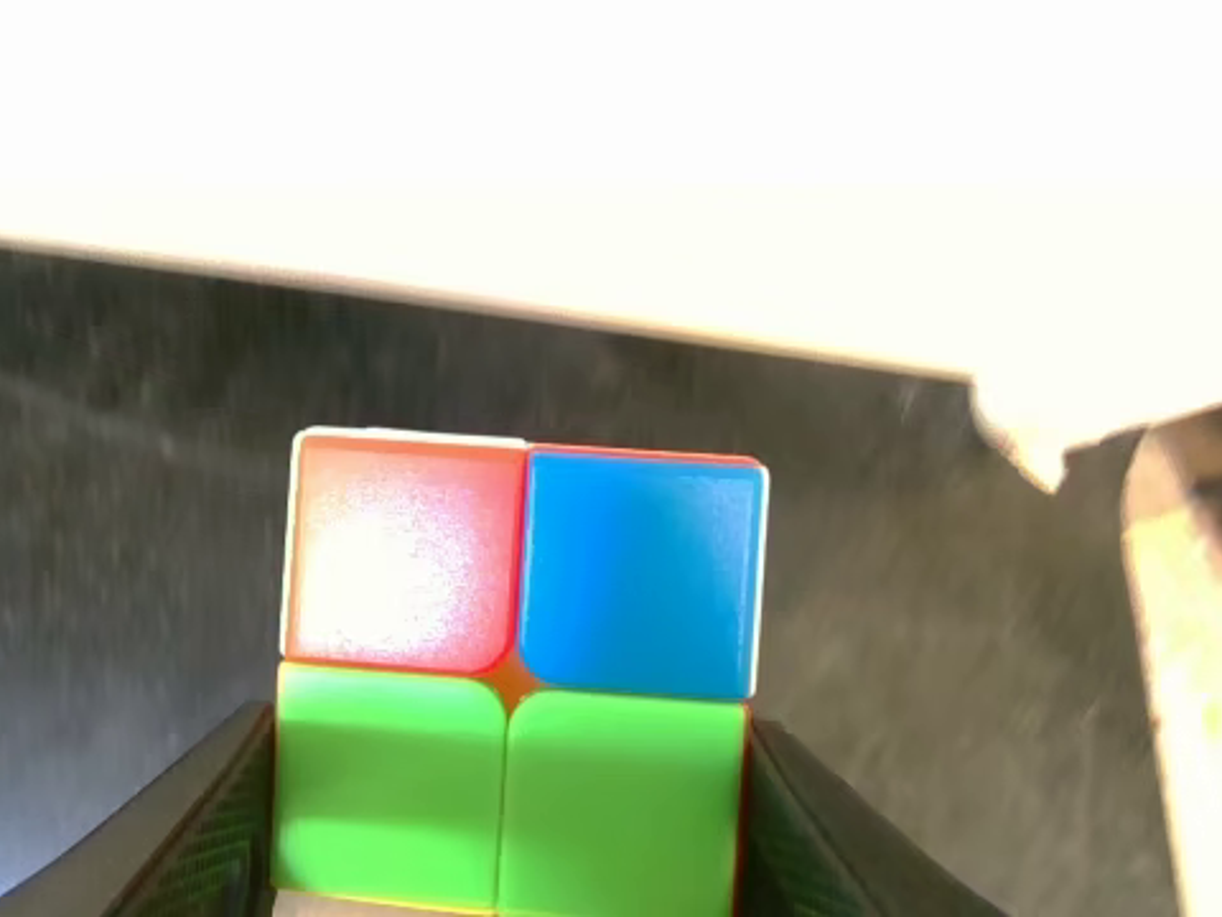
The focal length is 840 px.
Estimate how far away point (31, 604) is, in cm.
24.5
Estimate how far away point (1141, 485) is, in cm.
34.9
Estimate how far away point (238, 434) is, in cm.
27.3
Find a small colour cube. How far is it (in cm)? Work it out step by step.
Pixel: (625, 762)
Edges: (506, 800), (737, 816)
Span in the image = √((737 - 506)² + (816 - 800)²) = 232 px
Physical span ≈ 2.3 cm
Depth = focal length × physical span / span in the image = 840 × 2.3 / 232 = 8.3 cm
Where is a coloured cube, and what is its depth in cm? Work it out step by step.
Pixel: (642, 574)
Edges: (525, 567), (759, 581)
Span in the image = √((759 - 525)² + (581 - 567)²) = 234 px
Physical span ≈ 2.4 cm
Depth = focal length × physical span / span in the image = 840 × 2.4 / 234 = 8.6 cm
